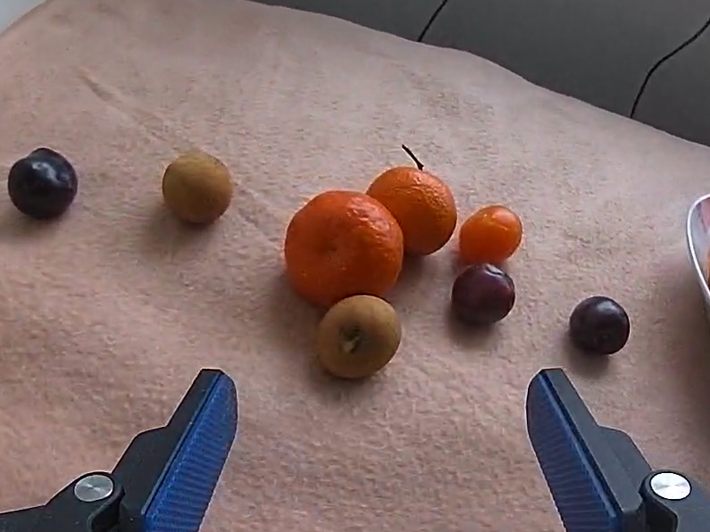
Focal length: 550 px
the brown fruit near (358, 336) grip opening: 3 cm
